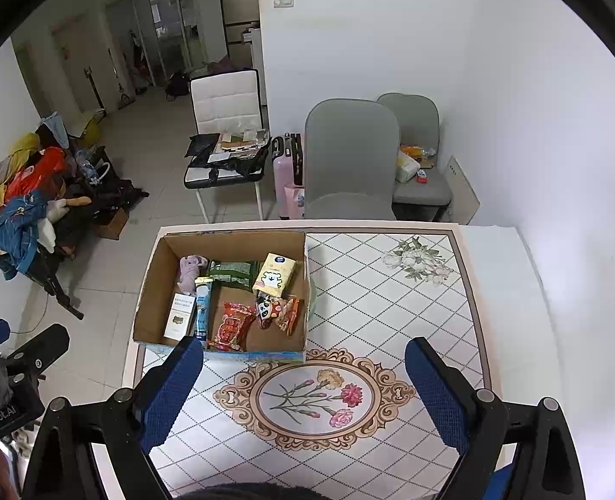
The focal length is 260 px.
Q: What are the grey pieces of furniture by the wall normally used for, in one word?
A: Sitting
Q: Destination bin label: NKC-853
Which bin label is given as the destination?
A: The destination bin label is NKC-853.
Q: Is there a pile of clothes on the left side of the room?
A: Yes, there is a messy pile of clothes on the left.
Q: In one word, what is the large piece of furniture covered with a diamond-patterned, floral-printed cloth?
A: Table
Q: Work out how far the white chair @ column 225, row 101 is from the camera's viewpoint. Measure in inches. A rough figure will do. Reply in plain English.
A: The camera is separated from the white chair @ column 225, row 101 by 53 inches.
